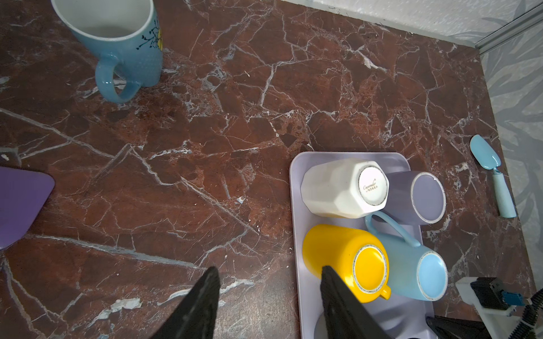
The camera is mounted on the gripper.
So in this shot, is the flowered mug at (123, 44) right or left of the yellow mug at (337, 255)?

left

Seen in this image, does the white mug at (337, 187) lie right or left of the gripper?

right

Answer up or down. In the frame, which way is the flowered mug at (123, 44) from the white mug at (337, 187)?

up

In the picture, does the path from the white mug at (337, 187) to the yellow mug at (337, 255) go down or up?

down

